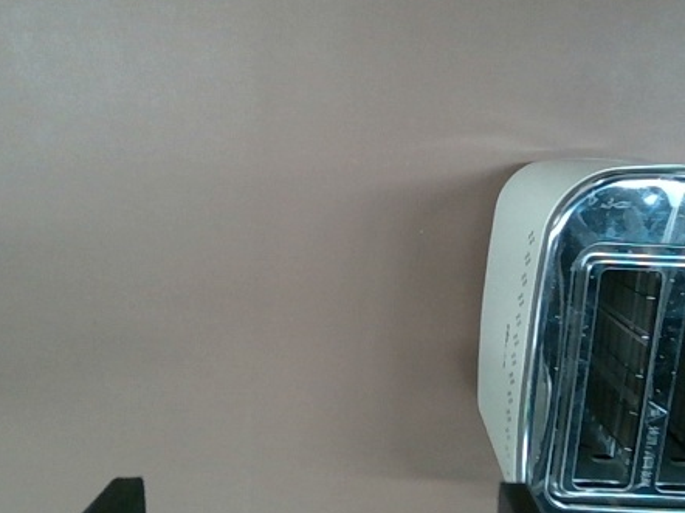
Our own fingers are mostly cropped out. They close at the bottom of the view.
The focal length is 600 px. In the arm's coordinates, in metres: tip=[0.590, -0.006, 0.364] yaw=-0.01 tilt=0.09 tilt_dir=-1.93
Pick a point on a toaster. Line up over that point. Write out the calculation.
Toaster: at (643, 290)
Going straight down, the gripper lands at: (362, 262)
Offset right in the image ≈ 0.175 m
Offset up in the image ≈ 0.009 m (as if seen from straight overhead; perspective puts the point's pixel below the landing spot)
Image right, in the arm's axes = (cos(yaw), sin(yaw)) = (cos(-0.01), sin(-0.01)) = (1.000, -0.010)
Image up, in the arm's axes = (-sin(yaw), cos(yaw)) = (0.010, 1.000)
Move = offset right · image right + offset up · image up = 0.175 · (1.000, -0.010) + 0.009 · (0.010, 1.000) = (0.175, 0.007) m
Goal = tip + move = (0.590, -0.006) + (0.175, 0.007) = (0.765, 0.001) m
Distance to move = √(0.175² + 0.007²) = 0.175 m
Lined up already (within 0.02 m)? 0.175 ≥ 0.02, so no
